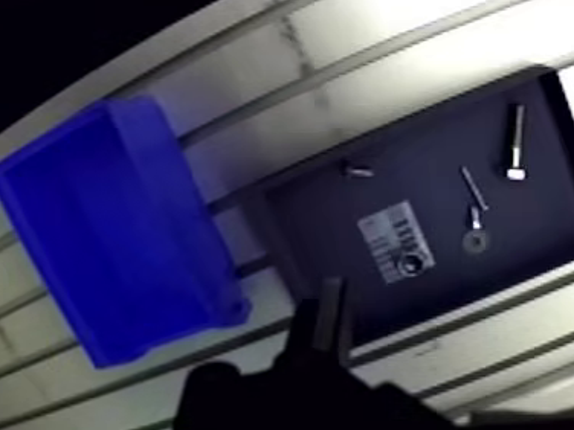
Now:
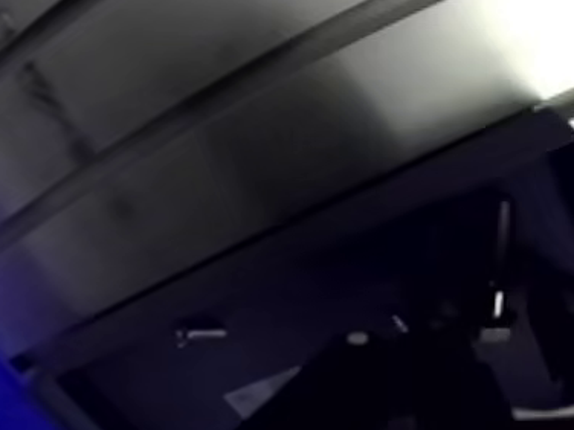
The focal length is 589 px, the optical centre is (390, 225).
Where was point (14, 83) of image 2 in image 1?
[273, 26]
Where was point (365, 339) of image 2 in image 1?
on the gripper
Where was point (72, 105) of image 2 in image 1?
[307, 43]
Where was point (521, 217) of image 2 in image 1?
[529, 119]
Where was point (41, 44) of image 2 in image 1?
[294, 9]
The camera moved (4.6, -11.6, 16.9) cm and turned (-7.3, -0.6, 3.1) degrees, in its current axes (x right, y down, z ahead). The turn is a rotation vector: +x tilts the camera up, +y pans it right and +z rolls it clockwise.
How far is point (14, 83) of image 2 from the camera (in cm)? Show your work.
Same point in image 1: (273, 26)
Lens distortion: too large to triangulate
Depth ≈ 16.0 cm
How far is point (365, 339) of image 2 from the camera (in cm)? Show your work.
Same point in image 1: it moves with the camera, so can't triangulate
Depth ≈ 13.0 cm
